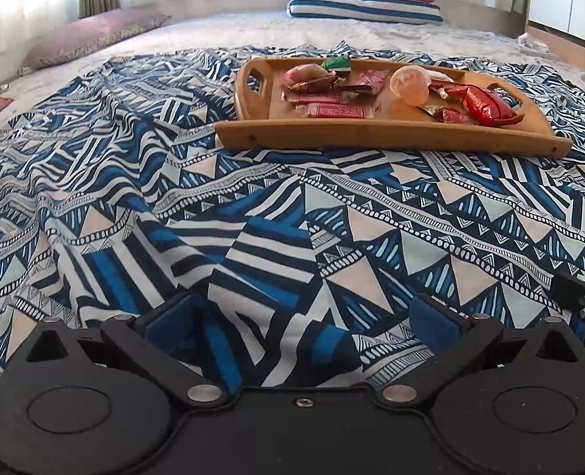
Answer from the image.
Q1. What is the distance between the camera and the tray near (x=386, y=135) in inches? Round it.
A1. 11 in.

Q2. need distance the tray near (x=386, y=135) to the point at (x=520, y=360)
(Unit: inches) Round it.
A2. 9 in.

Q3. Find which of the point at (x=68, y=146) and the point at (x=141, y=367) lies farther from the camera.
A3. The point at (x=68, y=146).

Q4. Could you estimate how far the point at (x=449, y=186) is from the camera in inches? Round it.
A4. 9 in.

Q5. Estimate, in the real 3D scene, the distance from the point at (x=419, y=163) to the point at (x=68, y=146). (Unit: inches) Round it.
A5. 14 in.

